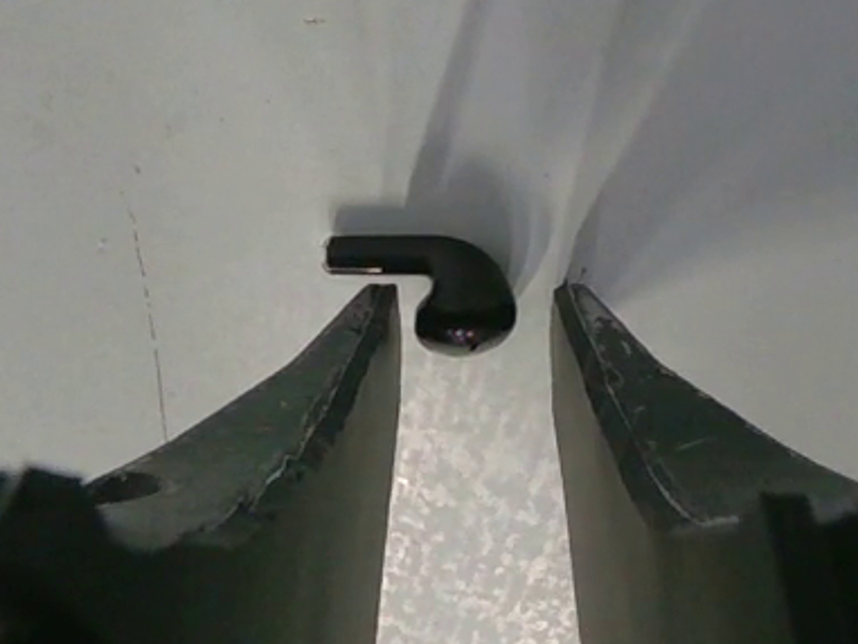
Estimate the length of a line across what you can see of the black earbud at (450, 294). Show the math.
Physical size ≈ 2.5 cm
Edge pixels: (373, 234), (503, 336)
Size in the image = √((503 − 373)² + (336 − 234)²) = 165 px
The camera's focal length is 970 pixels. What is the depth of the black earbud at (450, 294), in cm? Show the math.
Depth = focal length × physical size ÷ size in the image = 970 × 2.5 ÷ 165 = 14.7 cm
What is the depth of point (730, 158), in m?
0.132
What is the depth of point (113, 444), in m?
0.190
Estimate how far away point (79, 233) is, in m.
0.165
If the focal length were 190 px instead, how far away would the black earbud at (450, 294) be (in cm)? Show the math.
Depth = focal length × physical size ÷ size in the image = 190 × 2.5 ÷ 165 = 2.9 cm
